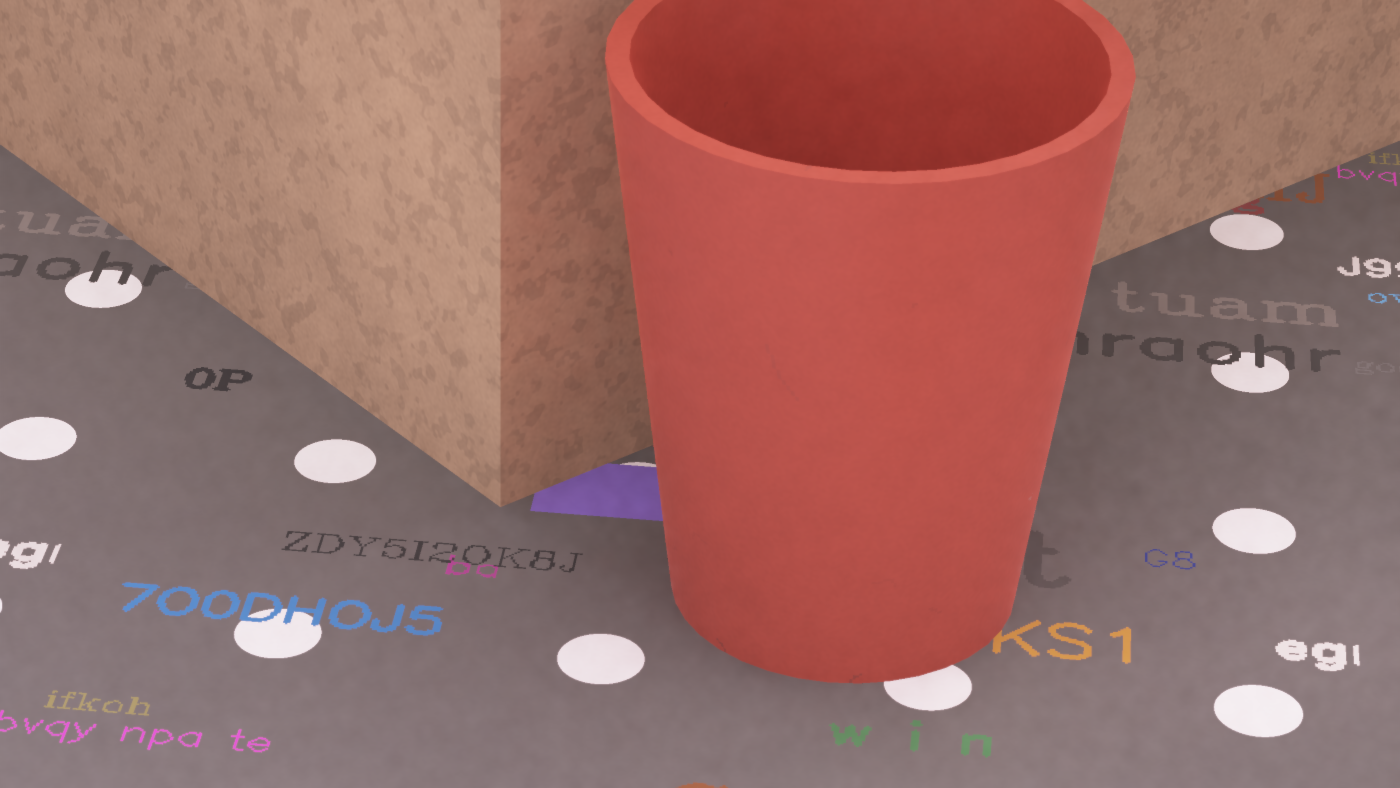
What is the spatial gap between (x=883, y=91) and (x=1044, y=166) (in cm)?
5.8

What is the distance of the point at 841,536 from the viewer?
0.52m

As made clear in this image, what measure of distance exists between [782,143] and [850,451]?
0.06 meters

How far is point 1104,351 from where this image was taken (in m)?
0.61

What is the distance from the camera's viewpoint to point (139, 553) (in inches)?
21.81

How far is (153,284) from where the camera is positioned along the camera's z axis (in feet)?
2.02

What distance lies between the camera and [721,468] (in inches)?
20.40

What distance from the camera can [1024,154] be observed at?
0.49 metres

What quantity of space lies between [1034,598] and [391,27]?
0.12m

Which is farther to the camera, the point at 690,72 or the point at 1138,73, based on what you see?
the point at 1138,73

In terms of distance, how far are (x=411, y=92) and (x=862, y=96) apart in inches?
2.37

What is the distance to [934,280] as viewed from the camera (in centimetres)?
49.3

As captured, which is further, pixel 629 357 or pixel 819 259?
pixel 629 357

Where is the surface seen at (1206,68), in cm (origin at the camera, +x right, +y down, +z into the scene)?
(7.7, -4.9, 62.5)

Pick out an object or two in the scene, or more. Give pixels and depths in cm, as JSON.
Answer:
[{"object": "cup", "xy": [858, 305], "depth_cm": 49.4}]

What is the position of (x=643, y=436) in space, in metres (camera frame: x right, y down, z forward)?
(-0.008, 0.006, 0.579)

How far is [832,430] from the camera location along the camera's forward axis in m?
0.51

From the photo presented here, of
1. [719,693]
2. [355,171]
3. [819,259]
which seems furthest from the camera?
[355,171]
